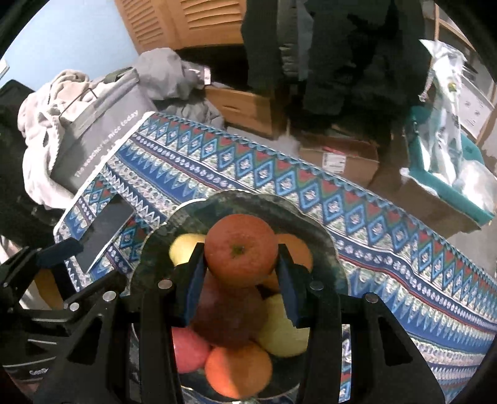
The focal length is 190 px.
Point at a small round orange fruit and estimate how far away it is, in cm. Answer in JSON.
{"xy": [240, 249], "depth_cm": 9.5}
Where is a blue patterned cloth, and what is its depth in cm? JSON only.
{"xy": [173, 162], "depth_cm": 33.4}
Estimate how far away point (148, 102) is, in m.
0.422
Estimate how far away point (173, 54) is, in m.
0.533
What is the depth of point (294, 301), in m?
0.070
